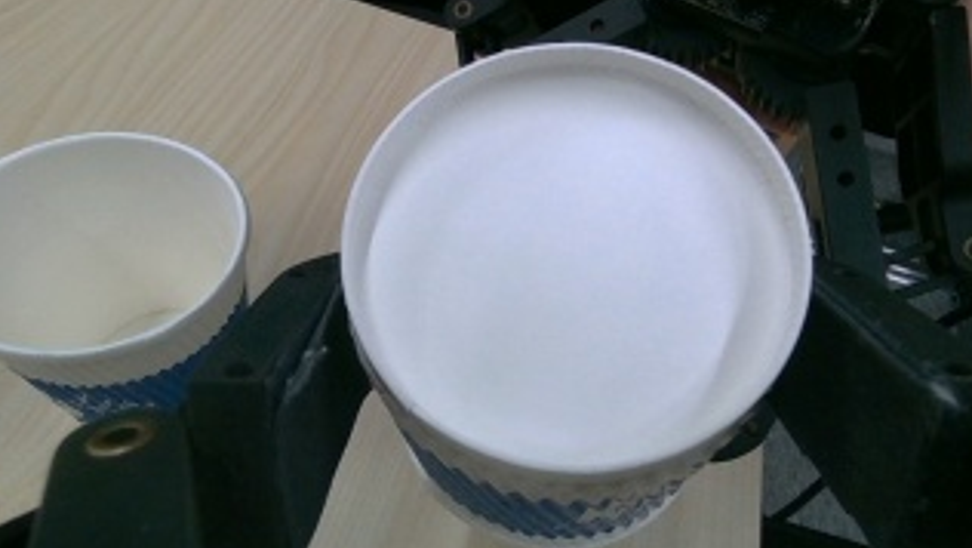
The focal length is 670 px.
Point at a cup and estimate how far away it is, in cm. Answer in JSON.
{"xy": [87, 244], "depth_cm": 22.4}
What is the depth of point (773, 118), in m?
0.152
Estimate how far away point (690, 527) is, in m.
0.255
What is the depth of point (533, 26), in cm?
17.1
